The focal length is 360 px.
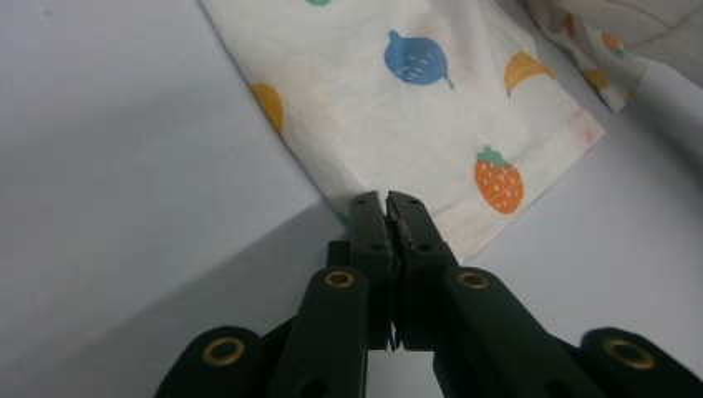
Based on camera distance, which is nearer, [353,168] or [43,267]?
[43,267]

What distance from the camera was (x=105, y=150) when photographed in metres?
0.09

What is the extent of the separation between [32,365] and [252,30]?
0.351ft

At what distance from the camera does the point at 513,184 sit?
0.15 m

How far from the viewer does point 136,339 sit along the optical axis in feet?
0.26

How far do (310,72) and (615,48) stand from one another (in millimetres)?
233

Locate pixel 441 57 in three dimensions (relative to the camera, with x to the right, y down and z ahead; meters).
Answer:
(0.039, -0.061, 0.154)

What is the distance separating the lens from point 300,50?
12.6 centimetres

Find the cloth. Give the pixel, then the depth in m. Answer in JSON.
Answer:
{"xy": [431, 100], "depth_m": 0.144}

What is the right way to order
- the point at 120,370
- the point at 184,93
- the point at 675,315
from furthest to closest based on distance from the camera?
the point at 675,315, the point at 184,93, the point at 120,370

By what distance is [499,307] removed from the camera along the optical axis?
63 mm

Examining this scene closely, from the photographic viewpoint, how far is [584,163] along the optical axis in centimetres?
18.0

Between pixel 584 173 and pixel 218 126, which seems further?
pixel 584 173

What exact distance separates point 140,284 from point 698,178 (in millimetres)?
310

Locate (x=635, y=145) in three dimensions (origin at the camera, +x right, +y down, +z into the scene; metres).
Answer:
(0.167, -0.032, 0.209)

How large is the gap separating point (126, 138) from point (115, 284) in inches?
1.49

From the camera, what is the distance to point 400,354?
10.3 centimetres

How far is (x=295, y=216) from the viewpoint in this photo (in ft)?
0.35
